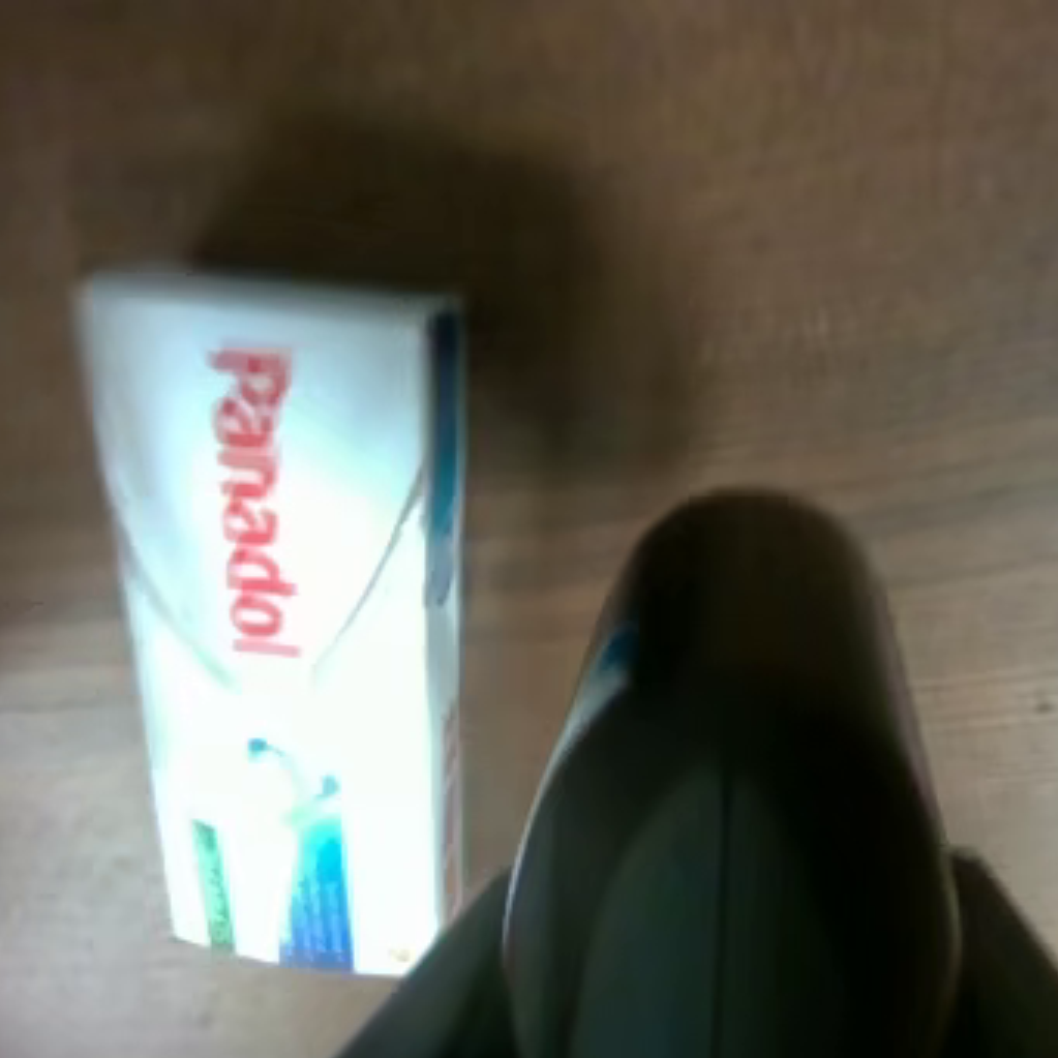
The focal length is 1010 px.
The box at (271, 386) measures 51 mm across.
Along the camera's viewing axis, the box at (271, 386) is 144 mm out.
